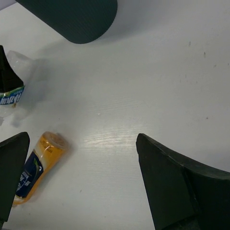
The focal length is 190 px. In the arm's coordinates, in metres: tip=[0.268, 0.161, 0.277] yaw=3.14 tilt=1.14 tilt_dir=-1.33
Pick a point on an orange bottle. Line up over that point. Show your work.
Orange bottle: pixel (39, 165)
Where the gripper would land: (147, 146)
Offset right in the picture ≈ -0.220 m
Offset up in the picture ≈ -0.040 m
Picture right, in the arm's axes = (cos(yaw), sin(yaw)) = (cos(3.14), sin(3.14)) = (-1.000, 0.002)
Picture up, in the arm's axes = (-sin(yaw), cos(yaw)) = (-0.002, -1.000)
Move = offset right × picture right + offset up × picture up = -0.220 × (-1.000, 0.002) + (-0.040) × (-0.002, -1.000) = (0.220, 0.040) m
Target = tip + move = (0.268, 0.161) + (0.220, 0.040) = (0.488, 0.201) m
Distance to move = √(0.220² + 0.040²) = 0.224 m
Lined up before moving (within 0.02 m)? 0.224 ≥ 0.02, so no
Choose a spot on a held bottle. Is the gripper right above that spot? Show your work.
Held bottle: pixel (8, 98)
Where the gripper would land: (147, 146)
Offset right in the picture ≈ -0.315 m
Offset up in the picture ≈ 0.119 m
Picture right, in the arm's axes = (cos(yaw), sin(yaw)) = (cos(3.14), sin(3.14)) = (-1.000, 0.002)
Picture up, in the arm's axes = (-sin(yaw), cos(yaw)) = (-0.002, -1.000)
Move = offset right × picture right + offset up × picture up = -0.315 × (-1.000, 0.002) + 0.119 × (-0.002, -1.000) = (0.315, -0.120) m
Target = tip + move = (0.268, 0.161) + (0.315, -0.120) = (0.583, 0.041) m
Distance to move = √(0.315² + (-0.120)²) = 0.337 m
Lined up (within 0.02 m)? 0.337 ≥ 0.02, so no
